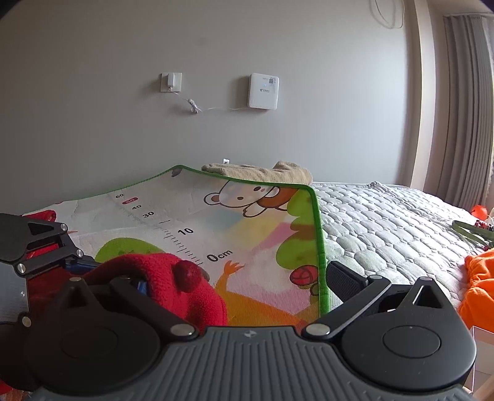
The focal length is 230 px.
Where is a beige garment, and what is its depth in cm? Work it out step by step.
Pixel: (285, 171)
Edge pixels: (202, 167), (310, 173)
Apparent size = √((310 − 202)² + (173 − 167)²) = 108 px
True size ≈ 42.9 cm
Distance from the camera = focal length × true size ÷ apparent size = 230 × 42.9 ÷ 108 = 91.4 cm
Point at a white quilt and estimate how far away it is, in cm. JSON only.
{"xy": [393, 231], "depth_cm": 57.1}
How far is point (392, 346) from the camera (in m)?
0.045
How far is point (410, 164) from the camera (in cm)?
130.6
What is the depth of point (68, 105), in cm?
69.1
